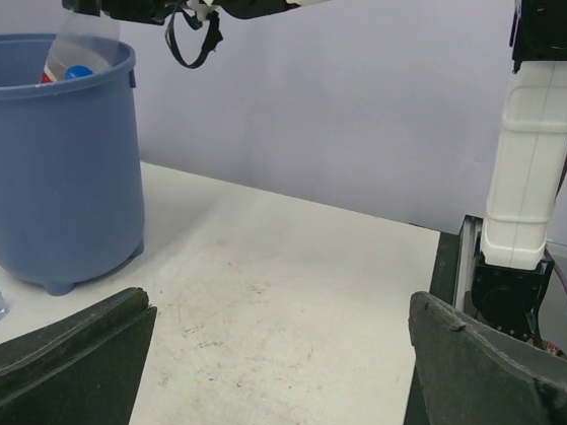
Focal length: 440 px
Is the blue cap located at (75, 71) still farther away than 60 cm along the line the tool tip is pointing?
No.

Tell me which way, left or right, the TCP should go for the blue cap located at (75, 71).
left

